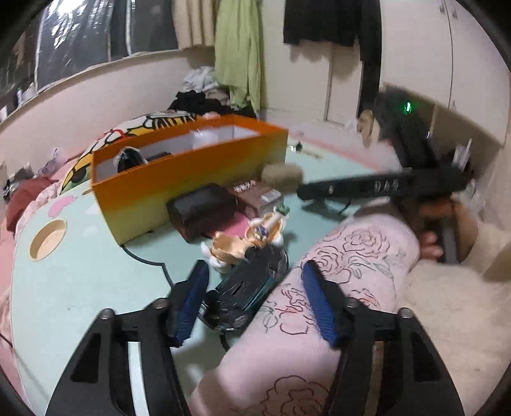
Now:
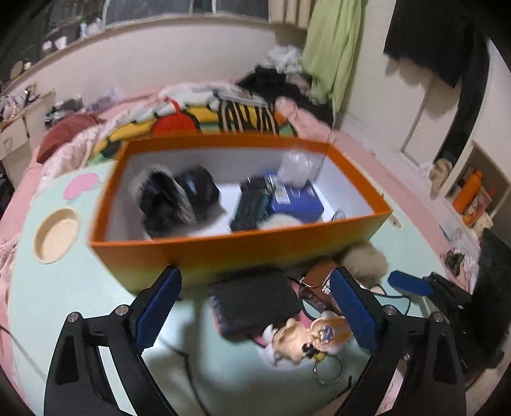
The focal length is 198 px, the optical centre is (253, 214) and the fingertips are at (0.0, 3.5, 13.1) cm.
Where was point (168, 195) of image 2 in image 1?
[134, 161]
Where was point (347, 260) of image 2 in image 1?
[263, 173]
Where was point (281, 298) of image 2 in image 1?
[221, 195]
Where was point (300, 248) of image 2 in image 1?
[225, 166]
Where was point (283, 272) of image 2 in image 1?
[219, 186]
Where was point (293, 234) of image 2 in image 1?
[216, 152]
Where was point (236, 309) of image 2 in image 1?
[191, 206]
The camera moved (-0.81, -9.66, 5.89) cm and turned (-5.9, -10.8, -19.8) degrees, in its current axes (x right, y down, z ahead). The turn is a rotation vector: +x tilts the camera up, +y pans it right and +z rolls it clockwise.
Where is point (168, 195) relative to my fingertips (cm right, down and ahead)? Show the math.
Same point in image 1: (134, 161)
Lens distortion: too large to triangulate
Estimated depth ~ 15.1 cm
Right of the camera ~ -6.9 cm
Down from the camera ~ -1.6 cm
Offset = (right, down, depth) - fingertips = (-6.9, -1.6, 15.1) - (0.0, 3.5, 13.1) = (-6.9, -5.1, 2.0) cm
Between the fingers? no
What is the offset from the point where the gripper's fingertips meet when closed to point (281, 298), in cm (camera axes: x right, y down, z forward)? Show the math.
Same point in image 1: (221, 195)
Lens distortion: small
With the camera's turn undone = (221, 195) rotated by (5.9, 10.8, 19.8) degrees = (270, 171)
Parallax in y = 171 - 298 = -127 px
Pixels from centre = 171 - 214 = -43 px
Depth = (focal length * move down - pixels from centre * move ahead) / parallax = (198 * (-9.66) - (-43) * 5.89) / (-127) = (-1912.68 - (-253.27)) / (-127) = -1659.41 / (-127) = 13.1 cm
Right of the camera ~ 2.1 cm
Down from the camera ~ 6.0 cm
Offset = (right, down, depth) - fingertips = (2.1, 6.0, 13.1) - (0.0, 3.5, 13.1) = (2.1, 2.5, 0.0) cm
Between the fingers? no
